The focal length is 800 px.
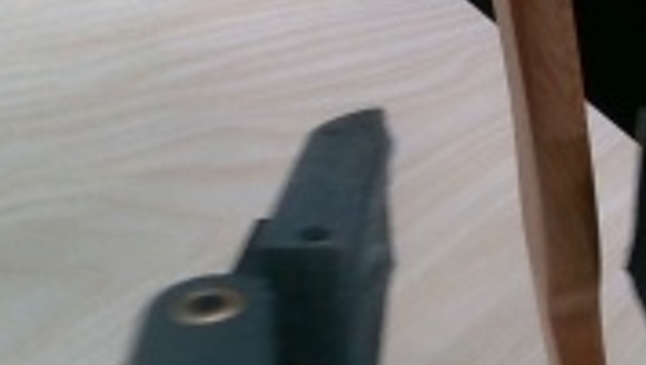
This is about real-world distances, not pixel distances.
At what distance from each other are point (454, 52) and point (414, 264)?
0.161 meters

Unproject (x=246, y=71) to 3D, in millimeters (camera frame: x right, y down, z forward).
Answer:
(-27, -42, 299)

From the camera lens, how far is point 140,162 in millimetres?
241

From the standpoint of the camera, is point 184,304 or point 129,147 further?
point 129,147

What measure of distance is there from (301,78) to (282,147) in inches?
1.84

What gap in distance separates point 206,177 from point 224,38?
3.19 inches

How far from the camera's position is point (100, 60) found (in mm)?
269

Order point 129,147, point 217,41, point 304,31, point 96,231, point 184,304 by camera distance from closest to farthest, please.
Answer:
point 184,304 → point 96,231 → point 129,147 → point 217,41 → point 304,31

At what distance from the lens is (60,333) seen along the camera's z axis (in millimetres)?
191

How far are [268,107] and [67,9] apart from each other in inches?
2.95

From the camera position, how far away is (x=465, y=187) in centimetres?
30.0

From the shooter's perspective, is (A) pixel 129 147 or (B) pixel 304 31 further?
(B) pixel 304 31

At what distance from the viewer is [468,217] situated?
28.6cm

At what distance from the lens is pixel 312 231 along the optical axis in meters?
0.078

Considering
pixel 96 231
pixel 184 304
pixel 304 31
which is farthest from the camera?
pixel 304 31

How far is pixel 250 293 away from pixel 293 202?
13 mm

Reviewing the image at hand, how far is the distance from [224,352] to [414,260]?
0.194m

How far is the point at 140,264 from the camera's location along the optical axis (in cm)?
21.4

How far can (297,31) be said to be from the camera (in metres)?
0.335

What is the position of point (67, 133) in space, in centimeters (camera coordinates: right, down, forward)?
(-7.2, -1.5, 23.8)

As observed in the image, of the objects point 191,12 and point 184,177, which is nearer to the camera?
point 184,177

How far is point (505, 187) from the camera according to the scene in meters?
0.311

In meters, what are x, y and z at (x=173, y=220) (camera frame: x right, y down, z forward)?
(-0.040, 0.010, 0.230)
